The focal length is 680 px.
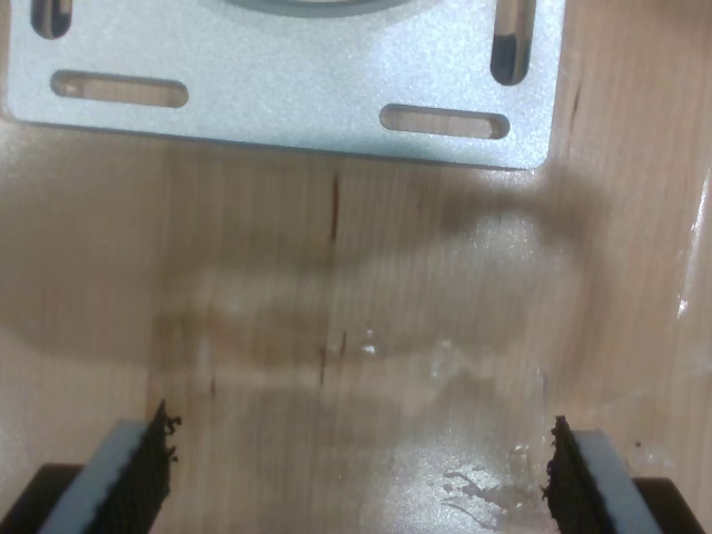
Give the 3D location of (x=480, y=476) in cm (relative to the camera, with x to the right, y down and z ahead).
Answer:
(3.0, 5.4, 17.4)

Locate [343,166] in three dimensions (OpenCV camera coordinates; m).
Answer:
(-0.005, -0.023, 0.160)

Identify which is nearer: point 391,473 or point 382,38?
point 382,38

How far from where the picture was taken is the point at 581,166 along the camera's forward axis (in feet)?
0.53

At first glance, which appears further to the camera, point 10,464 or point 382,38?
point 10,464

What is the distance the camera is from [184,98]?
0.15m

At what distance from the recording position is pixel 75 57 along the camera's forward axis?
0.14 m

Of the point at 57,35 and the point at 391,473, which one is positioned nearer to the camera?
the point at 57,35

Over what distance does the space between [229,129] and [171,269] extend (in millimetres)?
37

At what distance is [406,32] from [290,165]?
3.9cm

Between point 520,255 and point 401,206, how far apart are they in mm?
32

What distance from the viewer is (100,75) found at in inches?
5.76

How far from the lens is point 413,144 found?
15.2 cm

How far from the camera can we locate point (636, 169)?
163 millimetres

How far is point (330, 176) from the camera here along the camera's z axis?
0.16 meters

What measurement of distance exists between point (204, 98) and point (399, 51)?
0.143 feet

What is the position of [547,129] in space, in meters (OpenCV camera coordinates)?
(0.041, -0.030, 0.154)

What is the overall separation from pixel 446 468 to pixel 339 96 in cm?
9.6

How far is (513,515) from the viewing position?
6.95 inches

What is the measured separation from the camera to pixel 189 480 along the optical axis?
0.17 meters

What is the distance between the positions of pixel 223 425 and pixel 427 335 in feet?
0.18
